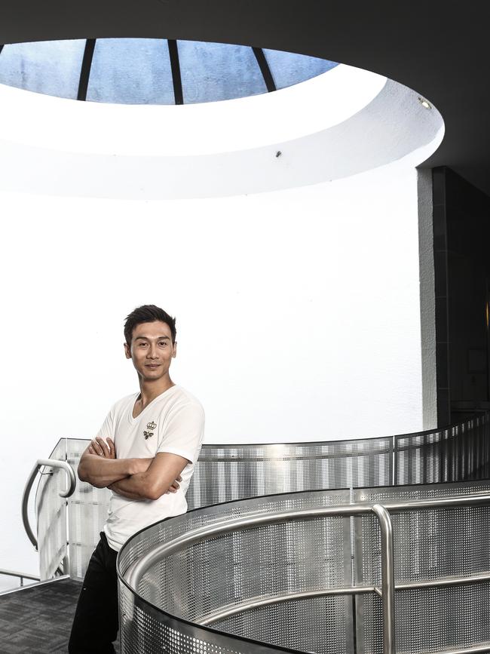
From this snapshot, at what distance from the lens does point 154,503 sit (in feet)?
10.1

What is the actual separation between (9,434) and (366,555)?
8.28 metres

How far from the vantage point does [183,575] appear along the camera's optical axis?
8.25 ft

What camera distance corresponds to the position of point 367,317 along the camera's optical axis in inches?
356

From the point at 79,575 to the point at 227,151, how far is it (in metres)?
5.93

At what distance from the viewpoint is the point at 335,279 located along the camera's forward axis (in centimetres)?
934

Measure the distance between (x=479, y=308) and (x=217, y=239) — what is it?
375 centimetres

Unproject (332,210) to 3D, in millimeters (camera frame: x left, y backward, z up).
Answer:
(-1172, -9391, 1559)

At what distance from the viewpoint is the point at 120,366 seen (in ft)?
34.3

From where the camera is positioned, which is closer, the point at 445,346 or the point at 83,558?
the point at 83,558

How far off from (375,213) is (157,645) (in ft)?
25.5

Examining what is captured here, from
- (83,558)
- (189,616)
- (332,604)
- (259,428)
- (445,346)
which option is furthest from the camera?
(259,428)

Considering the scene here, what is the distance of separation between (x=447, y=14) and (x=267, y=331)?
19.2ft

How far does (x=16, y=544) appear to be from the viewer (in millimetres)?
10477

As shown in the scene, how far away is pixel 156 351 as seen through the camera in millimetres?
3277

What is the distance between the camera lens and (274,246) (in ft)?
32.4

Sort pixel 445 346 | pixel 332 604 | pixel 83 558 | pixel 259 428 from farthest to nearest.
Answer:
pixel 259 428, pixel 445 346, pixel 83 558, pixel 332 604

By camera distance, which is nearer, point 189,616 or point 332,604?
point 189,616

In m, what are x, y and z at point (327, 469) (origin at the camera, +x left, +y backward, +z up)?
(-0.75, -6.38, -1.29)

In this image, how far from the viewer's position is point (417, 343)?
8.41 m

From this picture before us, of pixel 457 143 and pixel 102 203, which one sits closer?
pixel 457 143

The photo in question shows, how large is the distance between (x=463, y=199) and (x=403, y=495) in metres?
6.17

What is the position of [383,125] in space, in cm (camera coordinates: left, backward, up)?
(-162, -826, 236)
